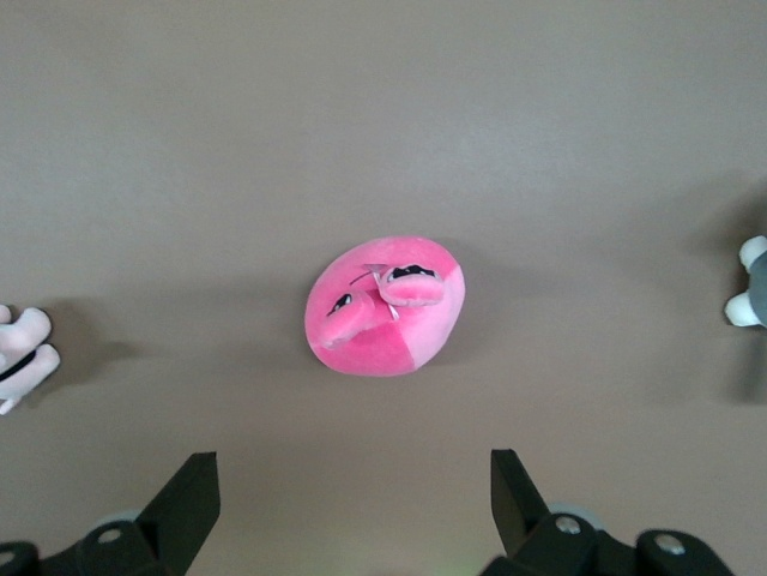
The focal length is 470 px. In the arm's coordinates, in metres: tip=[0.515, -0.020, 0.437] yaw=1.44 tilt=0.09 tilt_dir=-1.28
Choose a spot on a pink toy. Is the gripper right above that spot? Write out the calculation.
Pink toy: at (385, 305)
Where the gripper would land: (395, 307)
Error right in the picture ≈ -0.009 m
Error up in the picture ≈ 0.003 m
Picture right, in the arm's axes = (cos(yaw), sin(yaw)) = (cos(1.44), sin(1.44)) = (0.130, 0.991)
Picture up, in the arm's axes = (-sin(yaw), cos(yaw)) = (-0.991, 0.130)
Move = error right × picture right + error up × picture up = -0.009 × (0.130, 0.991) + 0.003 × (-0.991, 0.130) = (-0.004, -0.009) m
New position = tip + move = (0.515, -0.020) + (-0.004, -0.009) = (0.511, -0.029) m
Distance to move = √((-0.004)² + (-0.009)²) = 0.010 m
Lined up (within 0.02 m)? 0.010 < 0.02, so yes
